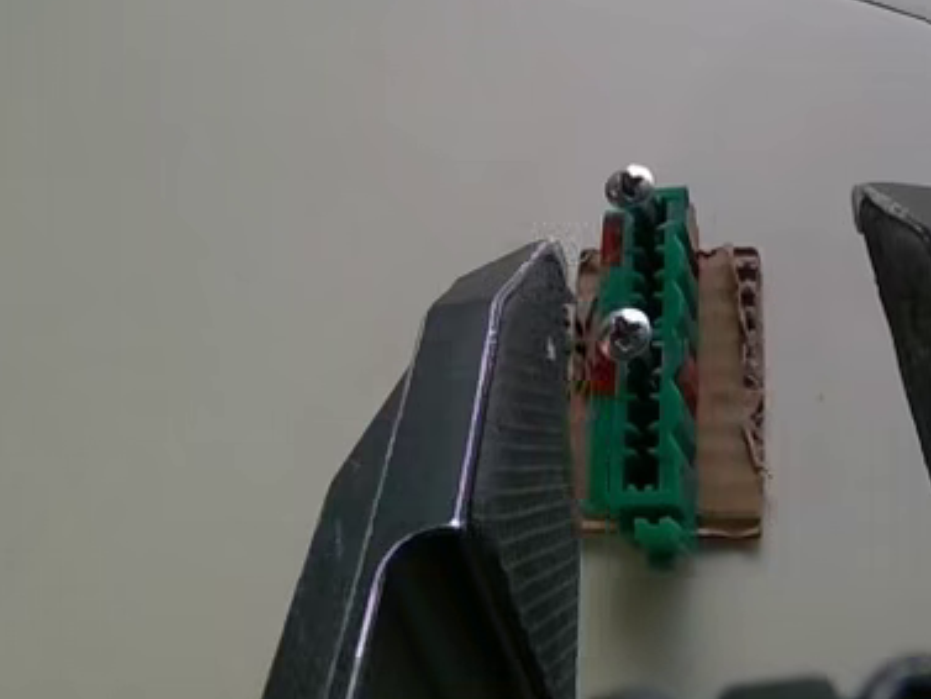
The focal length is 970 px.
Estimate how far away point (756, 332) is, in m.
0.13
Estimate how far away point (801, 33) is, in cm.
16.4
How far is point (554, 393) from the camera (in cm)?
9.1
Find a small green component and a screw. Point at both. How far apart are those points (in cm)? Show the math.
Small green component: at (640, 396), depth ≈ 12.1 cm
Screw: at (628, 186), depth ≈ 12.4 cm
Difference in the image plane ≈ 2.6 cm
Depth difference = 12.4 − 12.1 = 0.3 cm
Distance = √(difference in the image plane² + depth difference²) = √(2.6² + 0.3²) = 2.6 cm
